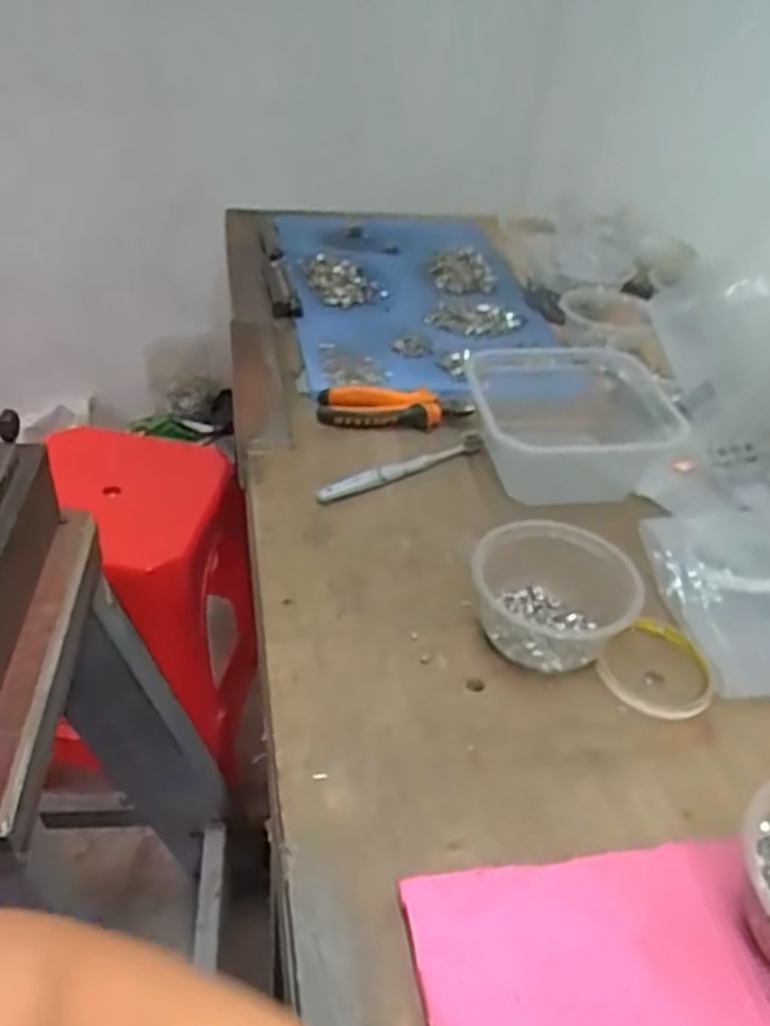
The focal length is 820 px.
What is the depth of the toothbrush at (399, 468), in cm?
73.6
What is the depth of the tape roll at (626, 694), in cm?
57.9
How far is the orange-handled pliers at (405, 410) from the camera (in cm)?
80.2
